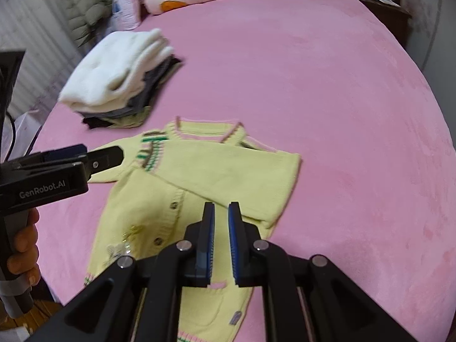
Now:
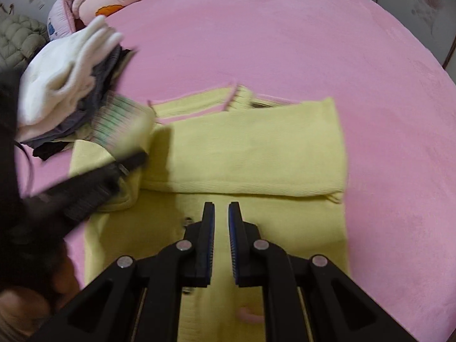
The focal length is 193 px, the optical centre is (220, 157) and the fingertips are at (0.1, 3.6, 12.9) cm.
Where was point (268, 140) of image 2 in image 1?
[239, 172]
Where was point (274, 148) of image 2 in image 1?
[240, 178]
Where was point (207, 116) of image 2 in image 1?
[208, 142]
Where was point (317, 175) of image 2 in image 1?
[257, 205]
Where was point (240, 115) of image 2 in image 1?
[228, 149]
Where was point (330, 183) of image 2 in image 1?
[262, 214]
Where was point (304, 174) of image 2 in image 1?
[250, 202]
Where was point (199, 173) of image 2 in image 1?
[189, 178]
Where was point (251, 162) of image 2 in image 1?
[222, 182]
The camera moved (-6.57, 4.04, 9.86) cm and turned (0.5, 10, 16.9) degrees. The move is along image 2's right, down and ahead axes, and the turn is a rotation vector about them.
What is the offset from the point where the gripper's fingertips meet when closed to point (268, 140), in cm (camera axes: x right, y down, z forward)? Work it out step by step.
Match in image 1: (239, 172)
Lens distortion: small
With the camera's turn undone = (239, 172) rotated by (-0.5, -10, -16.9) degrees = (209, 172)
Shift in x = 209 - 268 = -59 px
Pixels from centre = 209 - 220 = -11 px
Depth = (focal length × move right - pixels from centre × move ahead) / shift = (193 × (-6.57) - (-11) × 9.86) / (-59) = (-1268.01 - (-108.46)) / (-59) = -1159.55 / (-59) = 19.7 cm
Right of the camera = (x - centre x) × depth / focal length = (268 - 220) × 19.7 / 193 = 4.9 cm
Down from the camera = (y - centre y) × depth / focal length = (140 - 157) × 19.7 / 193 = -1.7 cm
Offset = (right, down, depth) - fingertips = (4.9, -1.7, 19.7) - (0.1, 3.6, 12.9) = (4.8, -5.3, 6.8) cm
Between the fingers? no
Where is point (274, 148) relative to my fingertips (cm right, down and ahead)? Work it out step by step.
Match in image 1: (240, 178)
Lens distortion: small
With the camera's turn undone = (240, 178) rotated by (-0.5, -10, -16.9) degrees = (212, 178)
Shift in x = 212 - 274 = -62 px
Pixels from centre = 212 - 220 = -8 px
Depth = (focal length × move right - pixels from centre × move ahead) / shift = (193 × (-6.57) - (-8) × 9.86) / (-62) = (-1268.01 - (-78.88)) / (-62) = -1189.13 / (-62) = 19.2 cm
Right of the camera = (x - centre x) × depth / focal length = (274 - 220) × 19.2 / 193 = 5.4 cm
Down from the camera = (y - centre y) × depth / focal length = (148 - 157) × 19.2 / 193 = -0.9 cm
Offset = (right, down, depth) - fingertips = (5.4, -0.9, 19.2) - (0.1, 3.6, 12.9) = (5.3, -4.5, 6.3) cm
Between the fingers? no
